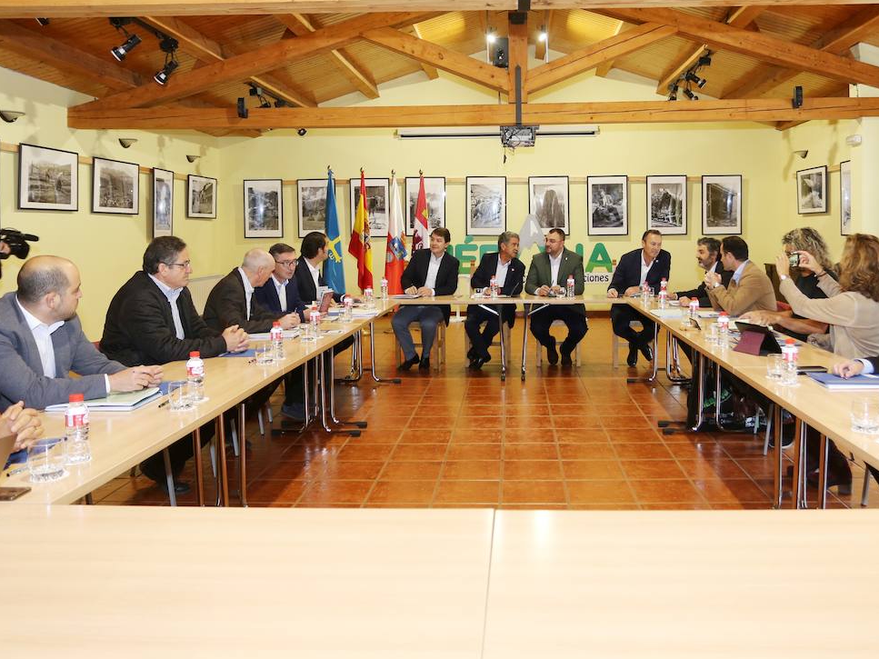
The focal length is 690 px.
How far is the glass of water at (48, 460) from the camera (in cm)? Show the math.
Edge pixels: (45, 438), (45, 482)
Physical size: about 12.0 cm
Apparent size = 482 - 438 = 44 px
Depth = focal length * physical size / apparent size = 690 * 12.0 / 44 = 188.2 cm
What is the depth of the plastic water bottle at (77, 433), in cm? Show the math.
Edge pixels: (74, 393), (78, 465)
Physical size: about 20.9 cm
Apparent size = sqrt((78 - 74)^2 + (465 - 393)^2) = 72 px
Depth = focal length * physical size / apparent size = 690 * 20.9 / 72 = 200.3 cm
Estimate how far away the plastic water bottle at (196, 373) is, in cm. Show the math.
Edge pixels: (194, 350), (198, 402)
Physical size: about 20.6 cm
Apparent size = sqrt((198 - 194)^2 + (402 - 350)^2) = 52 px
Depth = focal length * physical size / apparent size = 690 * 20.6 / 52 = 273.3 cm
